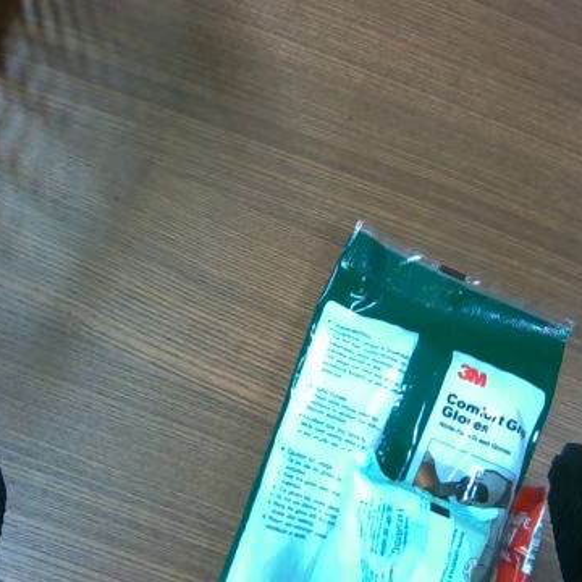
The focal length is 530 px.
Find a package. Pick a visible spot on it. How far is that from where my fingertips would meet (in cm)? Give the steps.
Where the fingertips would meet: at (273, 478), depth ≈ 9.5 cm
Package: at (429, 369), depth ≈ 27.0 cm
Forward = object depth - fingertip depth = 27.0 - 9.5 = 17.5 cm
Right of the fingertips ≈ 7.8 cm
Down from the fingertips ≈ 0.6 cm
Total distance = sqrt(forward^2 + right^2 + down^2) = sqrt(17.5^2 + 7.8^2 + 0.6^2) = 19.2 cm
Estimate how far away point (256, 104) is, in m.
0.30
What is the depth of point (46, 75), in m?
0.30
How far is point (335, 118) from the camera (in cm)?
30.7
